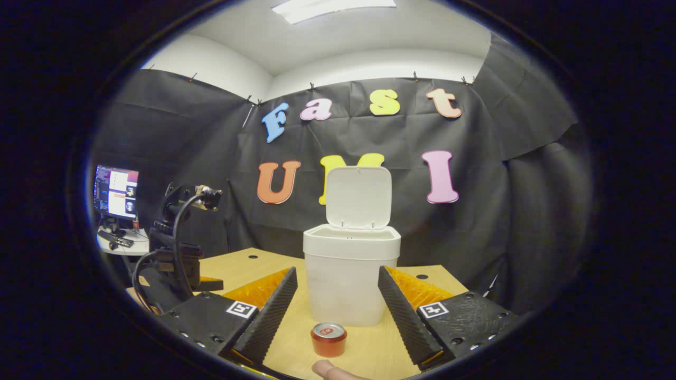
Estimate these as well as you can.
Less than 90 cm from the camera: is that where point (275, 268) is?
Options: Yes | No
Yes
Less than 250 cm from the camera: is that where point (339, 96) is?
Options: No | Yes
Yes
Less than 12 cm from the camera: is that where point (331, 264) is?
Options: No | Yes
No
Less than 300 cm from the camera: is that where point (242, 129) is?
Options: No | Yes
Yes
Less than 170 cm from the camera: is that where point (434, 264) is?
Options: No | Yes
Yes
Less than 3.8 cm from the camera: is that where point (224, 302) is?
Options: No | Yes
No
